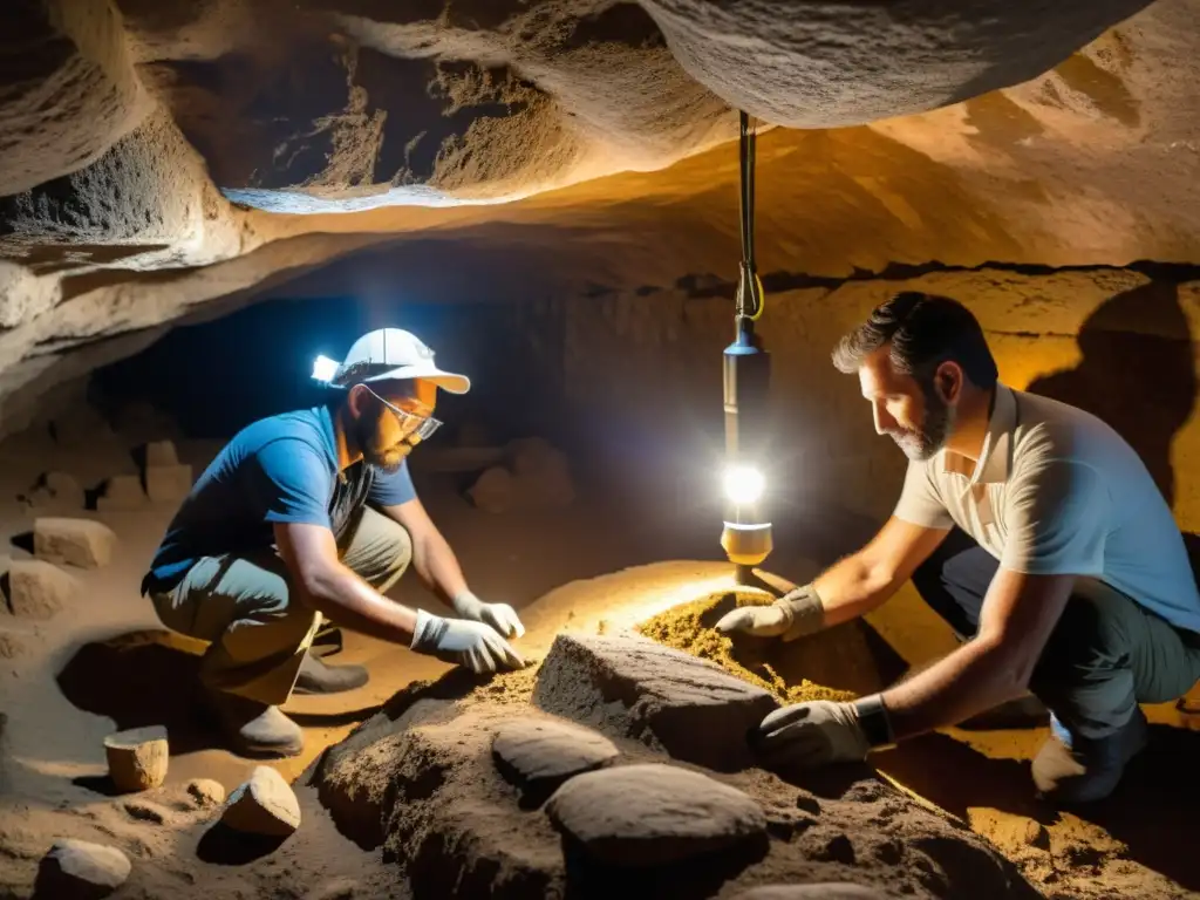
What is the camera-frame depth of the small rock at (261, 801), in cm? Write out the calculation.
Opposite edges: (222, 812), (301, 812)
Actual span parallel to the image plane ~ 20.4 cm
Apparent span = 301 - 222 = 79 px
Focal length ~ 980 px
Distance from the camera = focal length * actual span / apparent span = 980 * 20.4 / 79 = 253.1 cm
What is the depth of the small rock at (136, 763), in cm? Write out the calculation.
Opposite edges: (136, 727), (136, 791)
Actual span parallel to the image plane ~ 19.7 cm
Apparent span = 791 - 727 = 64 px
Distance from the camera = focal length * actual span / apparent span = 980 * 19.7 / 64 = 301.7 cm
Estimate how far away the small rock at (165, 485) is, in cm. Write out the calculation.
Opposite edges: (144, 483), (192, 483)
Actual span parallel to the image plane ~ 28.7 cm
Apparent span = 192 - 144 = 48 px
Distance from the camera = focal length * actual span / apparent span = 980 * 28.7 / 48 = 586.0 cm
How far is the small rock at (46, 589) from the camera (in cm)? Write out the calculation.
Opposite edges: (7, 586), (76, 586)
Actual span parallel to the image plane ~ 30.1 cm
Apparent span = 76 - 7 = 69 px
Distance from the camera = focal length * actual span / apparent span = 980 * 30.1 / 69 = 427.5 cm
